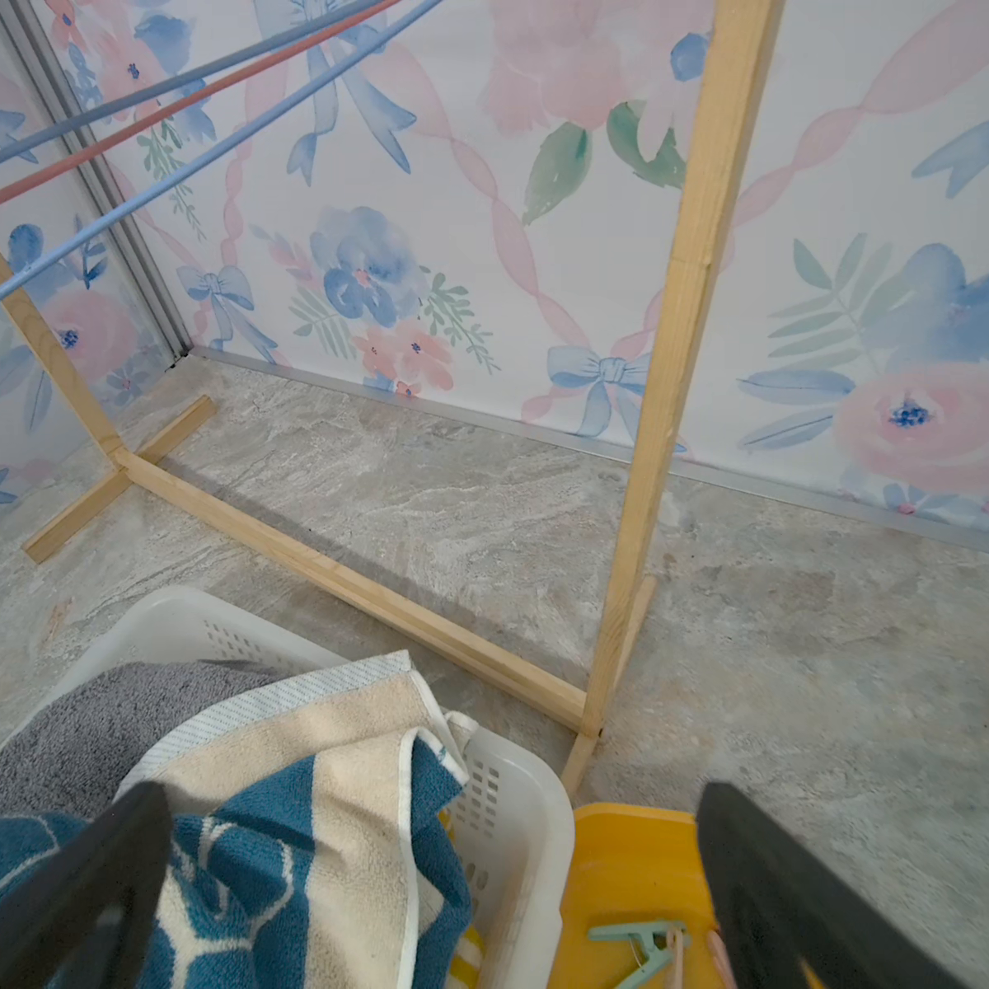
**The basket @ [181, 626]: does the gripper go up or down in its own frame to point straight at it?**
It's down in the gripper's frame.

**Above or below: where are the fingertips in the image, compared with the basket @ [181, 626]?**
The fingertips appear below the basket @ [181, 626] in the image.

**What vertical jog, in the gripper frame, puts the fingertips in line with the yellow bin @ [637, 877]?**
About 0.280 m down.

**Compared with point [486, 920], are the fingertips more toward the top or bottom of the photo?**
The fingertips are closer to the top edge than point [486, 920].

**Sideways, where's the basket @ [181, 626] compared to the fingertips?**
It's 0.205 m to the left.

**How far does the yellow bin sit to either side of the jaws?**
0.126 m to the right, roughly.

